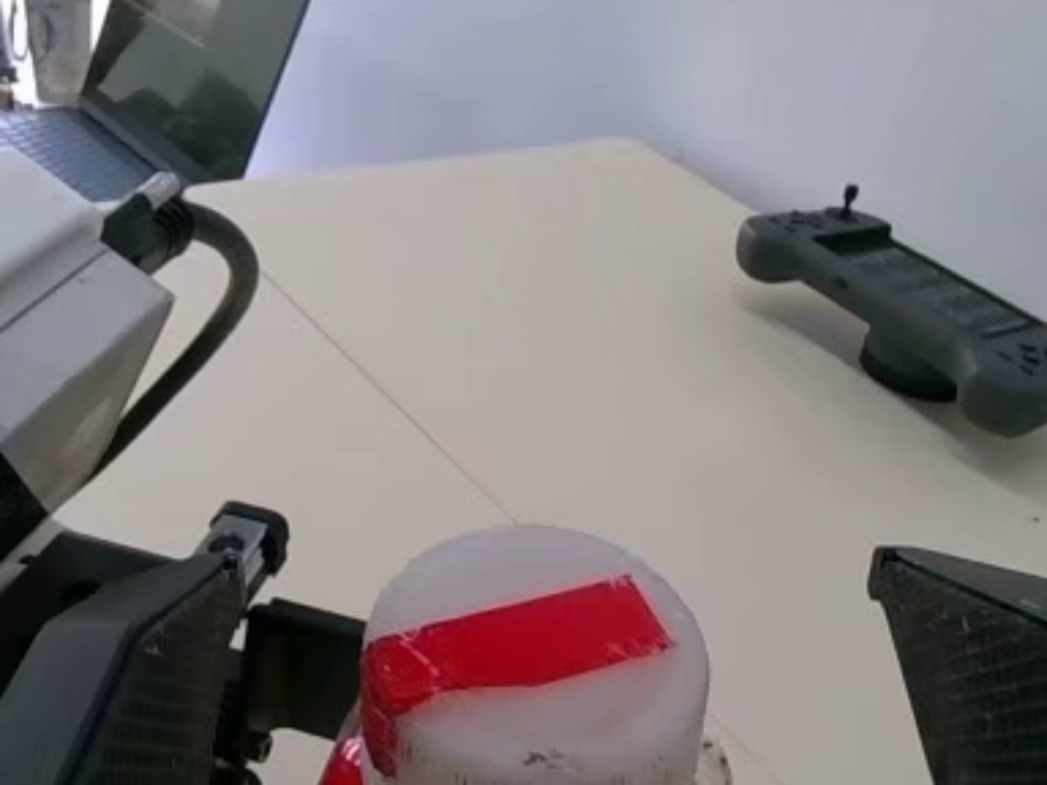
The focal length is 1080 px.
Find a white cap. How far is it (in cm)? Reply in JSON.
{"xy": [538, 718], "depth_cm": 10.6}
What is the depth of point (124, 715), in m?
0.072
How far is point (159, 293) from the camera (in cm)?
12.9
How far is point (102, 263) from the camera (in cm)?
12.6
